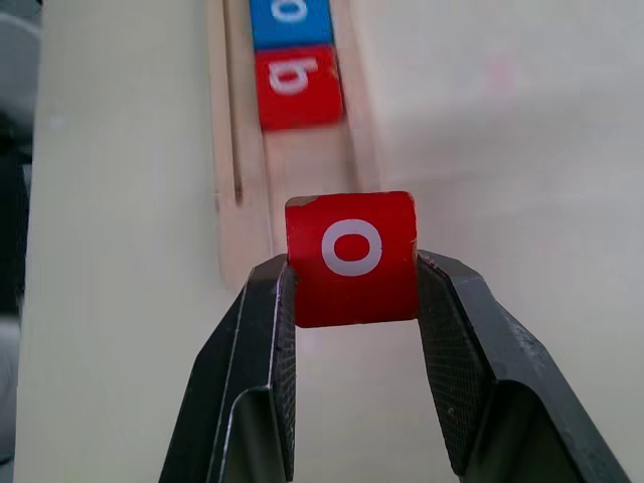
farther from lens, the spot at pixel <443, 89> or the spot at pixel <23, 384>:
spot at pixel <443, 89>
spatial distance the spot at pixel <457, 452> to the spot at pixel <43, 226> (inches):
6.1
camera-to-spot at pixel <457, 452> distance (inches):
2.7
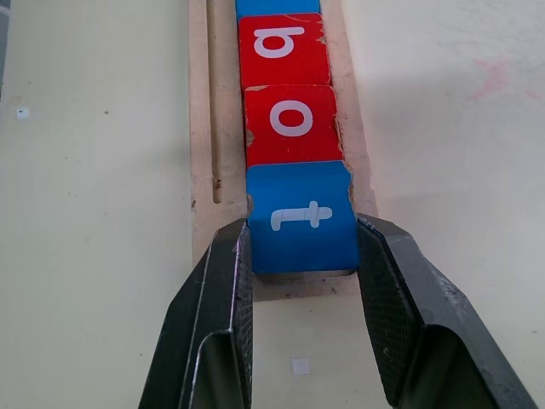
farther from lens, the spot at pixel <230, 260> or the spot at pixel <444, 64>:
spot at pixel <444, 64>
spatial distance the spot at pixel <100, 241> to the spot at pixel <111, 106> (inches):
2.0
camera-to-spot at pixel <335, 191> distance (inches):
3.8
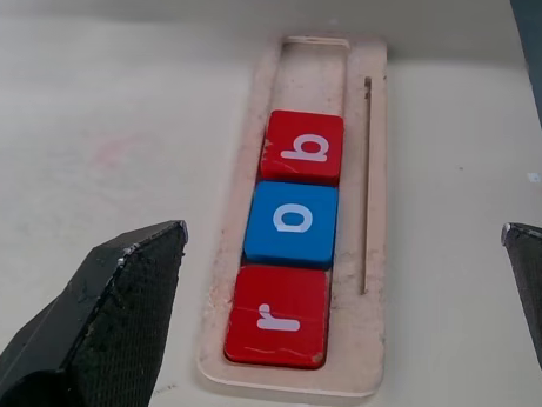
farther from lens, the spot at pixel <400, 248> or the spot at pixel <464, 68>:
spot at pixel <464, 68>
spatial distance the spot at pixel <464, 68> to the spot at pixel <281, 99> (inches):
3.6
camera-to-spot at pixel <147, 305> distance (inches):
3.2
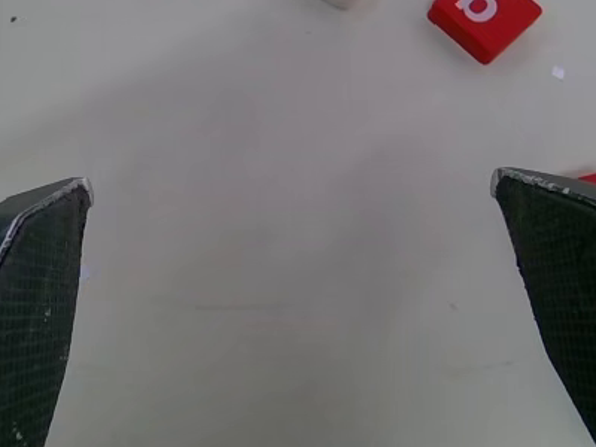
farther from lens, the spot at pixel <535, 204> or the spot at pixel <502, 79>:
spot at pixel <502, 79>
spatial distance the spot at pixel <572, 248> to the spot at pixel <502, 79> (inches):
6.0
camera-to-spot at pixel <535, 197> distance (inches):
3.7
